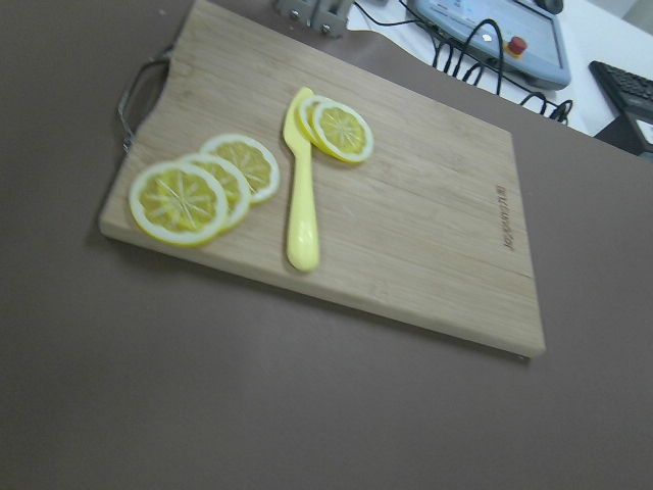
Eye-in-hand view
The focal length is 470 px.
- measured distance the point at (530, 21) to the point at (126, 425) (cm): 92.9
- the point at (454, 382) vs the point at (113, 289) farther: point at (454, 382)
- the point at (126, 425) range from camera (cm): 25.3
- viewer distance to the point at (451, 210) (cm): 40.5
- the point at (615, 228) observed depth (cm): 51.6
- measured distance the point at (454, 382) to the point at (451, 210) (cm): 14.4
- the point at (250, 147) depth from viewpoint (cm): 34.8
- depth to the point at (530, 21) (cm): 86.6
